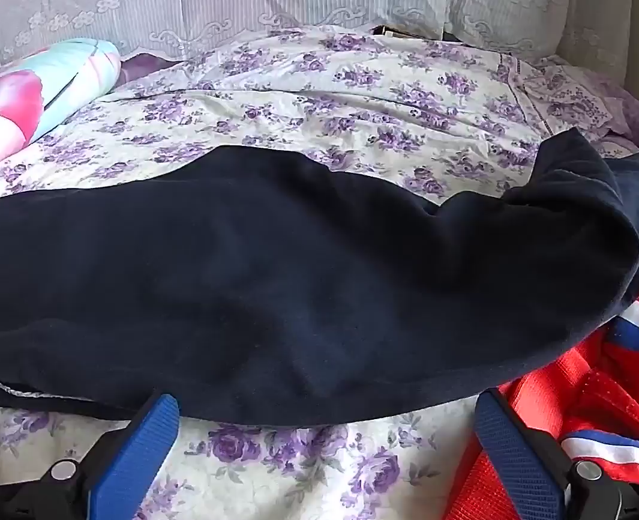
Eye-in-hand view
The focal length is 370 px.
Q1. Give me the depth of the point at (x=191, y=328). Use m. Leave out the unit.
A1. 0.158

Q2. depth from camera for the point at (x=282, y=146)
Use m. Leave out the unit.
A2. 0.392

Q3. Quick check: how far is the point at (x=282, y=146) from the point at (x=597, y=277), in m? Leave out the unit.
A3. 0.332

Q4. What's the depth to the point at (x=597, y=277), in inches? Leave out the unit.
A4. 5.5

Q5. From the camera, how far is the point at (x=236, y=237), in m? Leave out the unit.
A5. 0.224

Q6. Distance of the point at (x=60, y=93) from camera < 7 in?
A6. no

